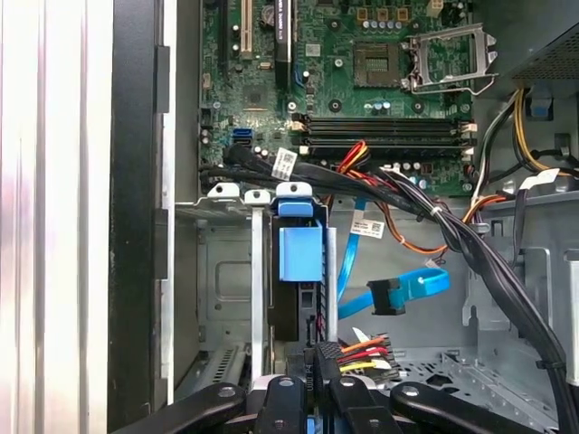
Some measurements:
Measured from the camera, the disk at pixel (300, 253) is 17.5 cm away.
Measured from the camera, pixel (463, 75) is 30.9 cm away.
Measured from the camera, pixel (86, 65) is 33.7 cm away.
Measured from the camera, pixel (489, 376) is 28.9 cm away.
Measured from the camera, pixel (237, 117) is 31.8 cm away.
Measured from the camera, pixel (338, 247) is 32.9 cm away.
Measured in 3D, the distance from pixel (86, 65) to the disk at pixel (300, 253) is 30.3 cm.
